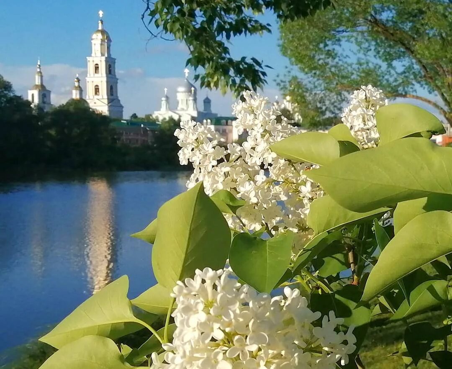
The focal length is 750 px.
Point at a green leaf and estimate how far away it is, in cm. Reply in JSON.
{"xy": [189, 237], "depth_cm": 57.7}
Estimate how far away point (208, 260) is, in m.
0.58
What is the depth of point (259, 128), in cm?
60.9
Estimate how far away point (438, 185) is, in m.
0.57
